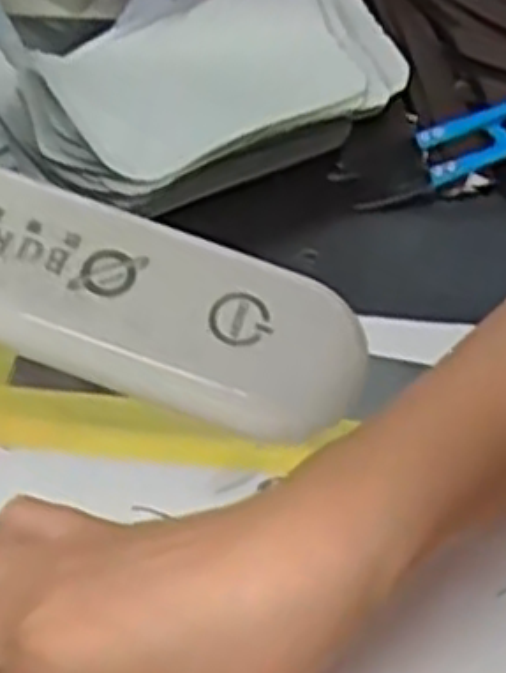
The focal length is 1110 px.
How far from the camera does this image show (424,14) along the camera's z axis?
18.79 inches

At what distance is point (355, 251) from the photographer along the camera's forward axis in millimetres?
432

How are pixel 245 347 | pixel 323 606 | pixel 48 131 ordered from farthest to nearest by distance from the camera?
pixel 48 131 > pixel 323 606 > pixel 245 347

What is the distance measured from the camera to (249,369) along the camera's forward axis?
174mm

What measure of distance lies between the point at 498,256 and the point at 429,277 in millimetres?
27

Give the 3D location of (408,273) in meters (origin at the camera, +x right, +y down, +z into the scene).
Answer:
(0.059, -0.023, 0.426)

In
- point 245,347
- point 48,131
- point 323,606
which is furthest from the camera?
point 48,131

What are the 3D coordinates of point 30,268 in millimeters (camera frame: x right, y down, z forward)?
(-35, -10, 180)

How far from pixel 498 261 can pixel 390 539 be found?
0.526 ft

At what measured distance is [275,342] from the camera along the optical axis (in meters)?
0.18

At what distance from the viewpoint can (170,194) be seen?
16.98 inches

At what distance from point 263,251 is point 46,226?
0.25m

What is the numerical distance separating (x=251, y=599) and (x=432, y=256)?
184 mm

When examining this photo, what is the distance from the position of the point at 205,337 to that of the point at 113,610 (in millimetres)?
143

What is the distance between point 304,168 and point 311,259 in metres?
0.04

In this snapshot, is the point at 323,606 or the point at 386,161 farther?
the point at 386,161

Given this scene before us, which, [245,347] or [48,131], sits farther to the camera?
[48,131]

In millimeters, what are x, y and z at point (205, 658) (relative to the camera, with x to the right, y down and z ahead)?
(-13, 86, 291)

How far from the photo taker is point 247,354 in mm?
175

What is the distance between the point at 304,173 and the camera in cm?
44.3

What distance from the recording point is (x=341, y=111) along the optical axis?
1.445 ft

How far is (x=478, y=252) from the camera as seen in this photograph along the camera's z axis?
427mm

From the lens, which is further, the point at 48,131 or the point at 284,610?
the point at 48,131
